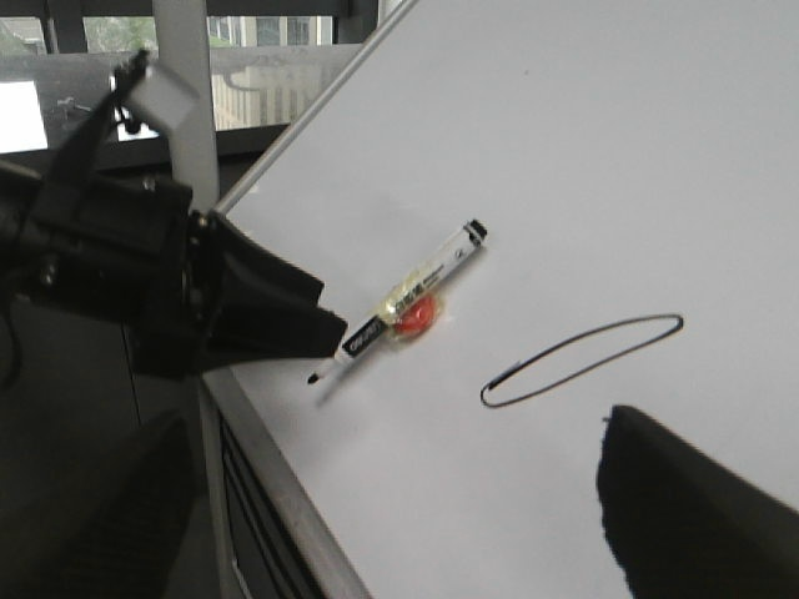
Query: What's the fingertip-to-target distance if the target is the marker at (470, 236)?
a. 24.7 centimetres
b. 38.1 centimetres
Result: a
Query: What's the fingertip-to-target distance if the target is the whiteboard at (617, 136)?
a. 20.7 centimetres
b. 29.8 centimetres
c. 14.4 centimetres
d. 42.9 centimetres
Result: b
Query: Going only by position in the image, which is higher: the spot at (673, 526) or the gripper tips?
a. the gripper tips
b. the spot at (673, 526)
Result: a
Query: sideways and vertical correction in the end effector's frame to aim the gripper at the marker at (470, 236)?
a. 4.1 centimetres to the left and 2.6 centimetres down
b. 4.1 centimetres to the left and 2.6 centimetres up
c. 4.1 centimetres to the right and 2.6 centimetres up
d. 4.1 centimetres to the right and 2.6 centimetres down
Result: d
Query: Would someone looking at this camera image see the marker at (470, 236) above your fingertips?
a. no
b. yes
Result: b
